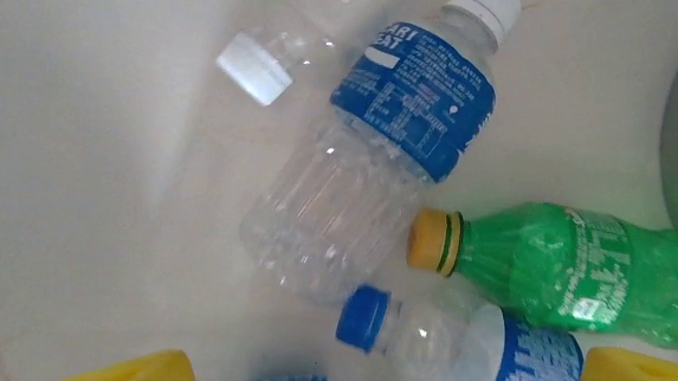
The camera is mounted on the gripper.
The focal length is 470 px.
If the blue-capped bottle at x=472, y=355 were turned to face toward the green yellow-capped bottle at x=580, y=272, which way would it face in the image, left or right? Right.
Suppose the gripper picks items starting from the bottom of the frame and working up. Which of the blue-capped bottle at x=472, y=355 or the green yellow-capped bottle at x=580, y=272 does it pick second? The green yellow-capped bottle.
If the gripper visits the green yellow-capped bottle at x=580, y=272 and then comes home, is the homeward part of the trip rightward as seen from the wrist camera? No.
